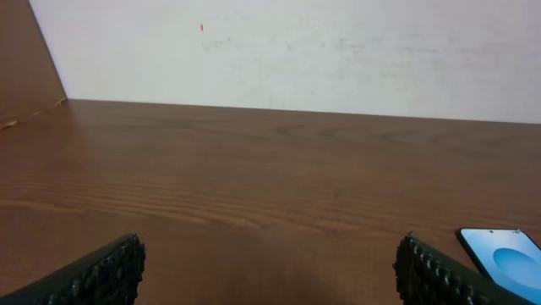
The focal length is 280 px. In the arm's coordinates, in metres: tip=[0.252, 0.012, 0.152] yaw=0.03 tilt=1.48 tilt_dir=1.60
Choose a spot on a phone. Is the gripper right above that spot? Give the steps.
Phone: at (504, 252)
Where the gripper would land: below the picture
Gap right in the picture ≈ 0.250 m
Gap up in the picture ≈ 0.128 m
Picture right, in the arm's axes = (cos(yaw), sin(yaw)) = (cos(0.03), sin(0.03)) = (1.000, 0.030)
Picture up, in the arm's axes = (-sin(yaw), cos(yaw)) = (-0.030, 1.000)
Move = gap right × picture right + gap up × picture up = 0.250 × (1.000, 0.030) + 0.128 × (-0.030, 1.000) = (0.246, 0.136) m
New position = tip + move = (0.252, 0.012) + (0.246, 0.136) = (0.498, 0.148) m
Length of the move = √(0.246² + 0.136²) = 0.281 m
Lined up (within 0.02 m)? 0.281 ≥ 0.02, so no
